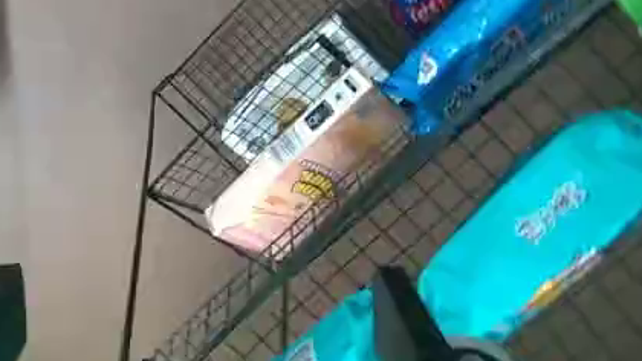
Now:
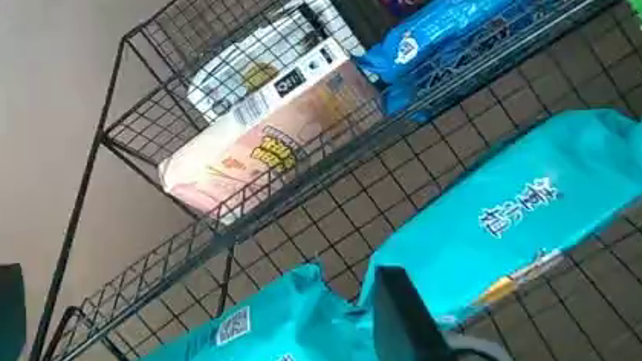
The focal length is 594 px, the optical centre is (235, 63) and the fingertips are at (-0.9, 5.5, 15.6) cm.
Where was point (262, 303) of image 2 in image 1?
[323, 333]
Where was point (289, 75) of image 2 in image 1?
[318, 109]
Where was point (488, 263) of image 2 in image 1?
[530, 270]
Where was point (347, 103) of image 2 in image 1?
[377, 128]
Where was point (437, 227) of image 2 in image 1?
[477, 240]
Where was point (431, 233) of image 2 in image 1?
[472, 246]
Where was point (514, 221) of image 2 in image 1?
[548, 226]
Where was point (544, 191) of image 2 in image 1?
[573, 195]
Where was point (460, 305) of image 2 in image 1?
[511, 313]
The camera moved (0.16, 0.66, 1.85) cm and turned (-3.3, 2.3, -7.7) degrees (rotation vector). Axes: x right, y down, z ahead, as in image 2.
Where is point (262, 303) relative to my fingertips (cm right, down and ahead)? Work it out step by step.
In image 1: (323, 333)
Lens distortion: small
With the camera's turn undone = (323, 333) rotated by (3.3, -2.3, 7.7) degrees = (263, 299)
Disparity in y = 299 - 303 = -4 px, too small to triangulate
Depth: about 24.3 cm
Right of the camera = (x - centre x) * depth / focal length = (262 - 235) * 24.3 / 594 = 1.1 cm
Down from the camera = (y - centre y) * depth / focal length = (303 - 63) * 24.3 / 594 = 9.8 cm
Offset = (right, down, depth) - fingertips = (1.1, 9.8, 24.3) - (-0.9, 5.5, 15.6) = (2.0, 4.3, 8.7) cm
Between the fingers? no
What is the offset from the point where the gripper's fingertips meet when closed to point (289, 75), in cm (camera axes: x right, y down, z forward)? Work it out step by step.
In image 1: (318, 109)
Lens distortion: small
With the camera's turn undone = (318, 109) rotated by (3.3, -2.3, 7.7) degrees = (289, 84)
Disparity in y = 84 - 75 = 9 px, too small to triangulate
Depth: about 39.6 cm
Right of the camera = (x - centre x) * depth / focal length = (289 - 235) * 39.6 / 594 = 3.6 cm
Down from the camera = (y - centre y) * depth / focal length = (75 - 63) * 39.6 / 594 = 0.8 cm
Offset = (right, down, depth) - fingertips = (3.6, 0.8, 39.6) - (-0.9, 5.5, 15.6) = (4.5, -4.7, 24.0) cm
Between the fingers? no
